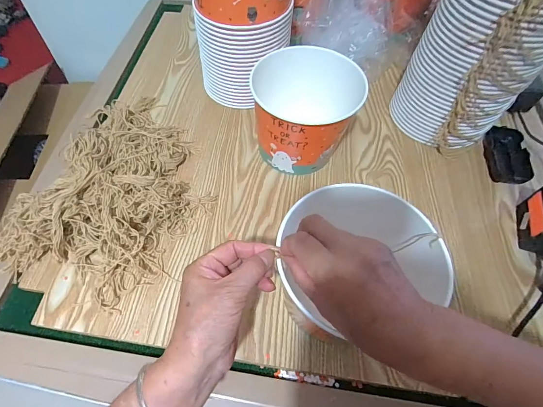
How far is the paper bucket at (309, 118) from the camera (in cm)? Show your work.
Opposite edges: (307, 45), (307, 174)
Actual size ≈ 20.6 cm
Size in the image = 174 - 45 = 129 px
Focal length ≈ 310 px
Distance from the camera = focal length * actual size / size in the image = 310 * 20.6 / 129 = 49.5 cm
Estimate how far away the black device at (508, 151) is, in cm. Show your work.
Opposite edges: (506, 126), (506, 183)
Actual size ≈ 9.5 cm
Size in the image = 183 - 126 = 57 px
Distance from the camera = focal length * actual size / size in the image = 310 * 9.5 / 57 = 51.7 cm
